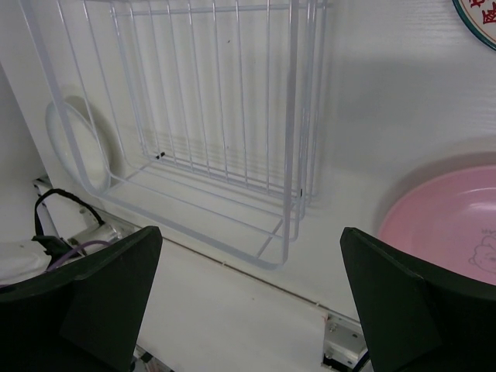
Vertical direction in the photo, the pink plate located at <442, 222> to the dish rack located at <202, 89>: up.
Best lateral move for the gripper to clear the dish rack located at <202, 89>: right.
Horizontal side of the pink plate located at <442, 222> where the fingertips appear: left
